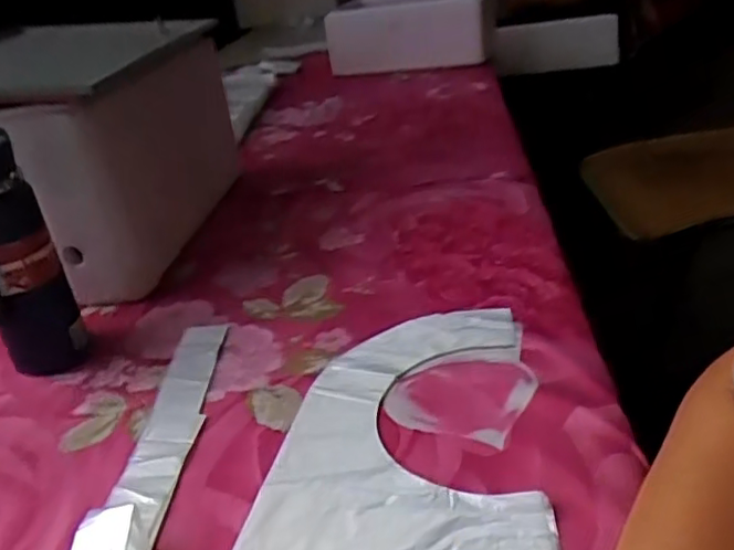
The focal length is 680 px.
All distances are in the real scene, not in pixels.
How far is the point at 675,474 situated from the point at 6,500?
1.536ft

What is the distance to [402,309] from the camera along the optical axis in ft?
2.23

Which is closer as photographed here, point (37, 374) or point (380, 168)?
point (37, 374)

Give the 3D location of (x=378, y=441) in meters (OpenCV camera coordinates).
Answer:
(0.009, 0.130, 0.536)

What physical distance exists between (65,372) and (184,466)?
0.676 ft

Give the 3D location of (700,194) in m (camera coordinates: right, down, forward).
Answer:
(0.586, -0.141, 1.225)

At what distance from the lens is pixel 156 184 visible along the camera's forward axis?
0.79m

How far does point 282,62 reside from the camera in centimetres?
143.0

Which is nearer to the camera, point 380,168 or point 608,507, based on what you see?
point 608,507

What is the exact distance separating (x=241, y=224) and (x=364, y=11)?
58.2cm

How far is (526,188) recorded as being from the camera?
2.900 feet

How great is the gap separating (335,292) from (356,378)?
6.08 inches

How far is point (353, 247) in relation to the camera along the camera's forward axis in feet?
2.64

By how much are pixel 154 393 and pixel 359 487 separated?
0.763ft

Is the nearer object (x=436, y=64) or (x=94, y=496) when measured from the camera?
(x=94, y=496)

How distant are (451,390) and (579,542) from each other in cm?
17.2

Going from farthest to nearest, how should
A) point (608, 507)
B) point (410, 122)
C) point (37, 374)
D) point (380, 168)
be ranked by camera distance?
point (410, 122), point (380, 168), point (37, 374), point (608, 507)

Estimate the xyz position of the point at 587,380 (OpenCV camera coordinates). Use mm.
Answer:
(179, 86, 563)

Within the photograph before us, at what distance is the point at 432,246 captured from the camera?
0.79m

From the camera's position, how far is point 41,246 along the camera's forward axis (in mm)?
621

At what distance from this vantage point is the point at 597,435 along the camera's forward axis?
509mm

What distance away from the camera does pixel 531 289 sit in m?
0.70

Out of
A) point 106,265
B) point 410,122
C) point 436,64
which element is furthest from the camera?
point 436,64
